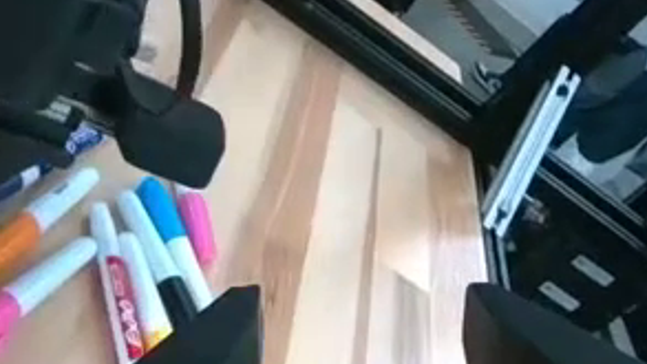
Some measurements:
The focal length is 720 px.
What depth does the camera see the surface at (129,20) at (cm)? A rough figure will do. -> 18 cm.
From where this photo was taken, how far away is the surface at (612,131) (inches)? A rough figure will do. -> I'd say 91 in.
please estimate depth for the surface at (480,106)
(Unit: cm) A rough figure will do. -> The depth is 64 cm.
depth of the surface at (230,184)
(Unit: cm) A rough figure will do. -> Somewhere near 39 cm.
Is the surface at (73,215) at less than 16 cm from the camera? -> Nope.
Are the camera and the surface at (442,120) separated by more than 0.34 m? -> Yep.
